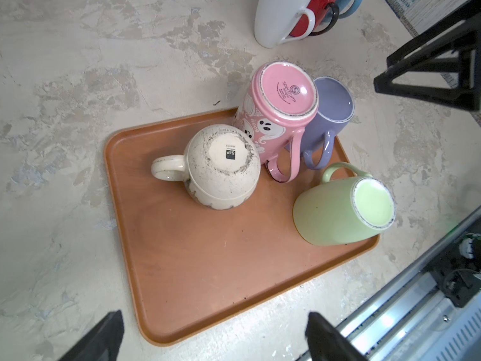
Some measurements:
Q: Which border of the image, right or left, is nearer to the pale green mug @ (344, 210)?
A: Right.
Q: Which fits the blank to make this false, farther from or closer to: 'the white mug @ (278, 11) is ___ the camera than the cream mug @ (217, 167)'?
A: Closer to.
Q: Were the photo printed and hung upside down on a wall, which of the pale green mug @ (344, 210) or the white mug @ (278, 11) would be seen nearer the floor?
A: The white mug.
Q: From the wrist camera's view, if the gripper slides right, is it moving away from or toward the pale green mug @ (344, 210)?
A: Toward.
